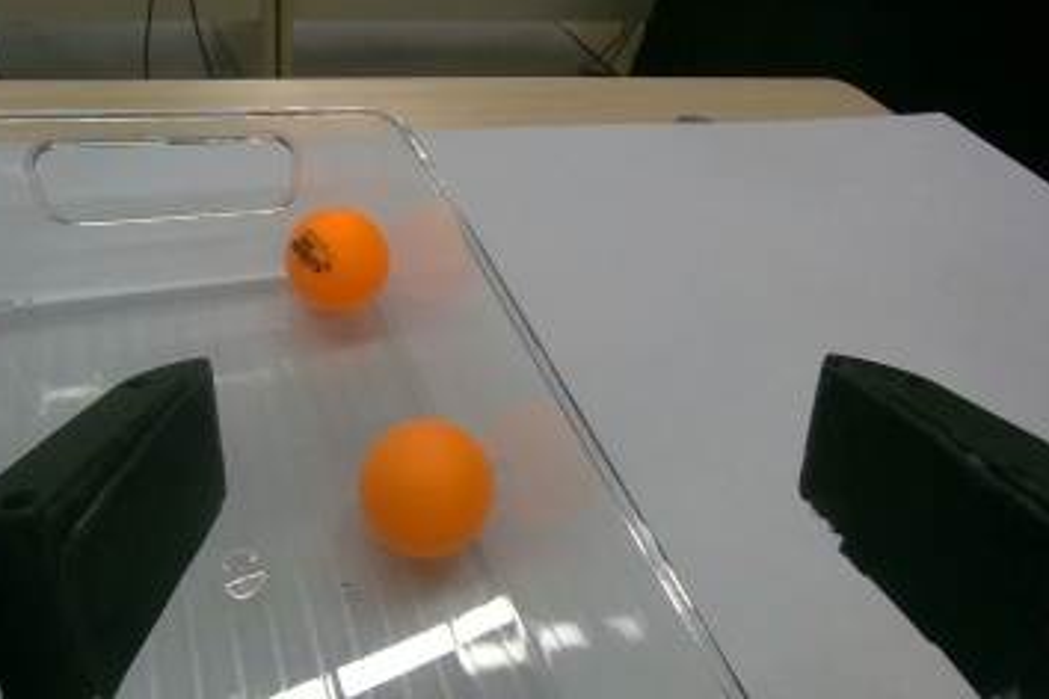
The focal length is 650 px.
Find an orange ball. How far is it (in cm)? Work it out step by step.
Pixel: (428, 484)
Opposite edges: (426, 419), (426, 555)
Span in the image = 555 - 419 = 136 px
Actual span ≈ 3.9 cm
Distance from the camera = focal length × actual span / span in the image = 650 × 3.9 / 136 = 18.6 cm
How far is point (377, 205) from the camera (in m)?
0.27
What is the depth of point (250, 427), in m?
0.23
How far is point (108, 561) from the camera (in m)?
0.06
